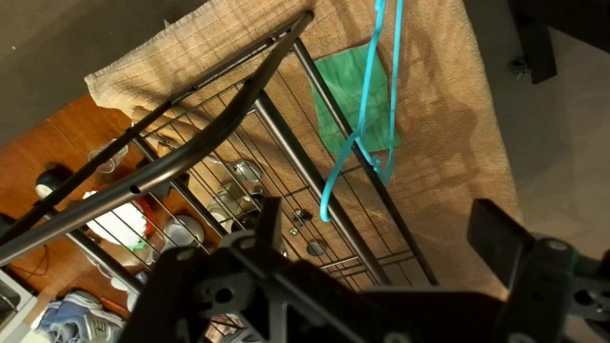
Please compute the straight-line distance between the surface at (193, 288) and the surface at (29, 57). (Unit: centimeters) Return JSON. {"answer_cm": 179.7}
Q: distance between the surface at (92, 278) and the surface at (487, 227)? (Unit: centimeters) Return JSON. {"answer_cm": 109.8}
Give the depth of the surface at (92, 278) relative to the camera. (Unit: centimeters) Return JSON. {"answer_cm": 97.1}
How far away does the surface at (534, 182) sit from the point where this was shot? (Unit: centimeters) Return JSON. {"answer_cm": 142.5}
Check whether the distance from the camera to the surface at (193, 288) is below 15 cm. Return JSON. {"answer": true}
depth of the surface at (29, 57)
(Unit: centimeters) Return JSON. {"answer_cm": 142.6}
